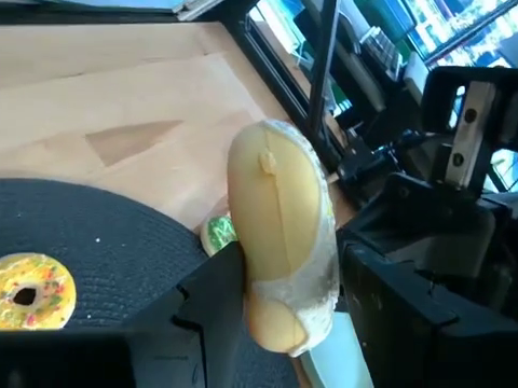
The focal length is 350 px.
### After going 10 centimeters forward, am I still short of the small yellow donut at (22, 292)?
No

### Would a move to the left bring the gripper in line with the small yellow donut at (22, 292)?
Yes

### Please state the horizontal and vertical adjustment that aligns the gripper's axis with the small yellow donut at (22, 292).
Left 13.4 centimeters; down 5.2 centimeters

